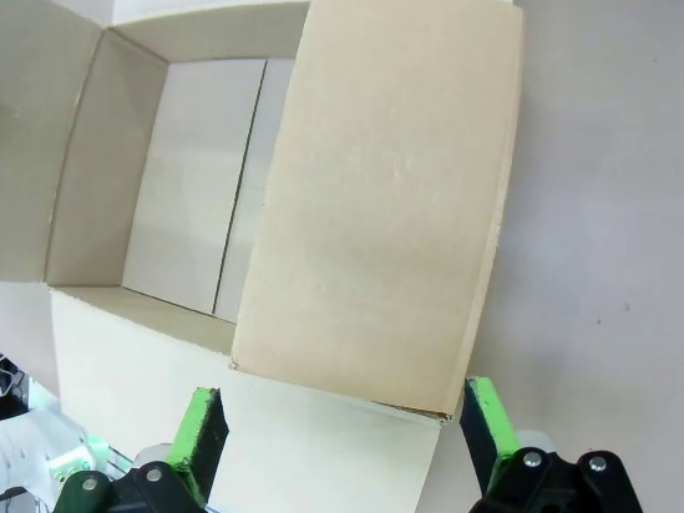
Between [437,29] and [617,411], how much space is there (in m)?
0.295

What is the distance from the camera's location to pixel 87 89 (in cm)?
34.0

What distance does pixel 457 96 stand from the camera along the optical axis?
22.0cm

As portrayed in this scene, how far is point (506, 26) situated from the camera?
0.719 feet

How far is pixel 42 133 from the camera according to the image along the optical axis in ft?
1.009

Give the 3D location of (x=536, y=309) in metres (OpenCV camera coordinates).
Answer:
(0.144, 0.039, 0.313)

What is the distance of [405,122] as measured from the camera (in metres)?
0.220

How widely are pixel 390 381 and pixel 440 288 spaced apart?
0.178ft

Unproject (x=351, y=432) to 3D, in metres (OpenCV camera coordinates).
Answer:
(0.006, 0.104, 0.253)

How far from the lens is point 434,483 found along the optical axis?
1.076 feet

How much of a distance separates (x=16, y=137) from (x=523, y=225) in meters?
0.400

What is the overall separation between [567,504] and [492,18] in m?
0.235

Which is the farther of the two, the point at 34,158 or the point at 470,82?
the point at 34,158

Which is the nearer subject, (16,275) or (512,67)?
(512,67)

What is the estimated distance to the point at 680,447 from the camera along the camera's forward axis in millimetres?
266

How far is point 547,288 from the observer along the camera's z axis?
1.021 feet

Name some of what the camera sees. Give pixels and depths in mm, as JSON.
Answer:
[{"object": "box", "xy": [185, 182], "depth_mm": 412}]
